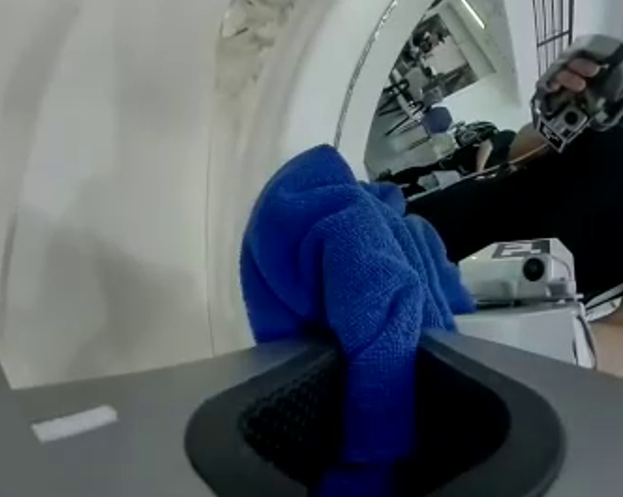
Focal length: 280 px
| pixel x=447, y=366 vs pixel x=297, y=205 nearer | pixel x=447, y=366 |
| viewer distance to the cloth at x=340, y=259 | 9.6 cm |
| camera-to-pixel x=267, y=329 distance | 11.5 cm |
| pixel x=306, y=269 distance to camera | 10.4 cm |
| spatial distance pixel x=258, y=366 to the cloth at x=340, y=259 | 4.1 cm |
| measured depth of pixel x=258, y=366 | 8.3 cm |
